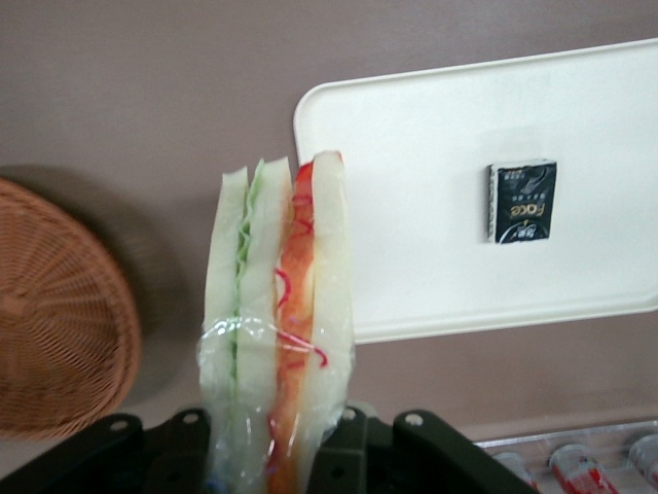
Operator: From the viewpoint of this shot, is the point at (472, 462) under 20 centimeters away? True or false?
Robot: true
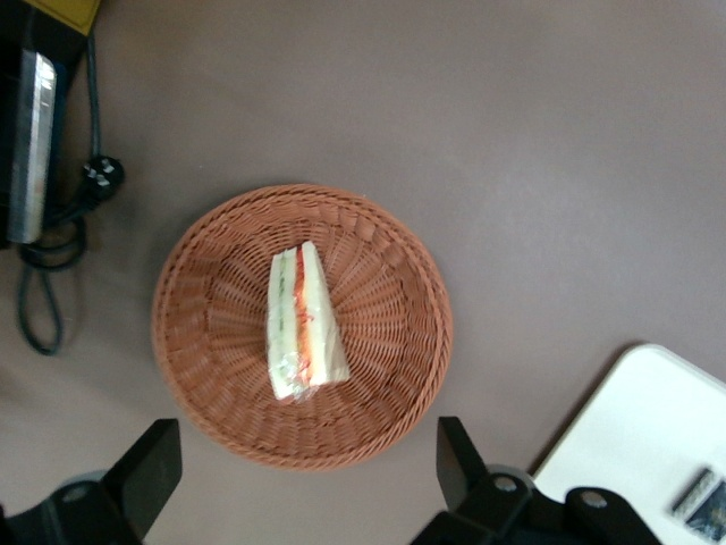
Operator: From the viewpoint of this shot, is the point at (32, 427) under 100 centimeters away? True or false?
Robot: true
